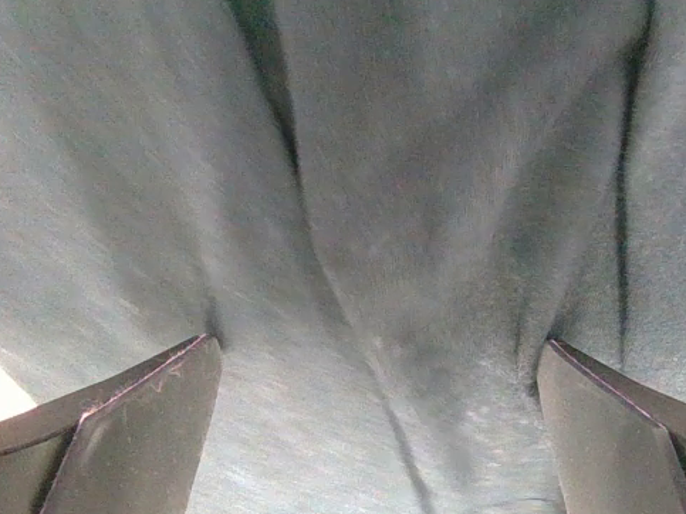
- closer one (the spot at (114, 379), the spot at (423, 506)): The spot at (114, 379)
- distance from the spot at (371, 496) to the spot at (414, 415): 5 centimetres
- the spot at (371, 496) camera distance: 18 centimetres
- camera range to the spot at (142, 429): 11 centimetres
